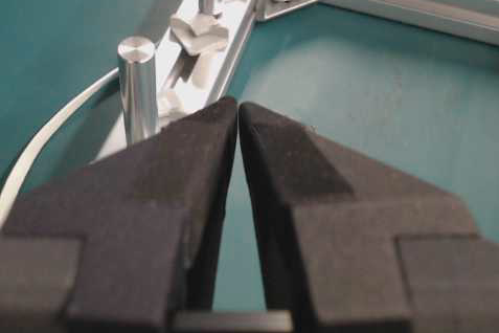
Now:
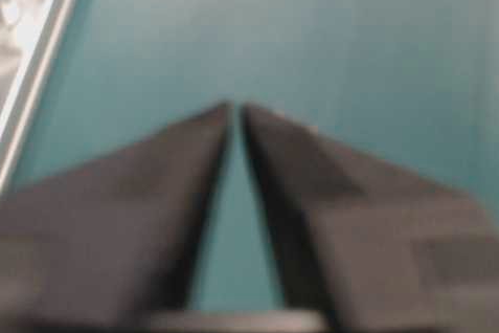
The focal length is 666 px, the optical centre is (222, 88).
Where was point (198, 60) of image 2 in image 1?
hidden
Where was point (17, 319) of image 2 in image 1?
on the gripper
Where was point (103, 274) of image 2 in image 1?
on the gripper
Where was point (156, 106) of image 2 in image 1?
hidden
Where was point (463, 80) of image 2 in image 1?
out of view
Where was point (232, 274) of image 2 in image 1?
out of view
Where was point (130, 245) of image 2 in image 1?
on the gripper
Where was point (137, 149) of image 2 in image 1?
on the gripper
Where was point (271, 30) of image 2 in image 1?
hidden
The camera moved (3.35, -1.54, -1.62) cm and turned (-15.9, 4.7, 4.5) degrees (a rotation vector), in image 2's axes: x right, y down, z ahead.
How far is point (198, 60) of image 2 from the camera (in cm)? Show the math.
In image 1: hidden, so can't triangulate
Estimated depth ≈ 28.8 cm
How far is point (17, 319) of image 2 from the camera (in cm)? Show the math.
In image 1: it moves with the camera, so can't triangulate
Estimated depth ≈ 8.7 cm
